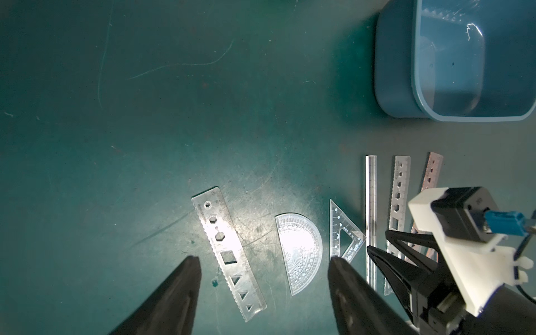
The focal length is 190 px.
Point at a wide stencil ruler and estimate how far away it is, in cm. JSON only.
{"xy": [209, 203], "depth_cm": 20.5}
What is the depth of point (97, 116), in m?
0.170
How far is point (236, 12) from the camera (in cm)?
19.7
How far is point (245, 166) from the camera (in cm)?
21.5
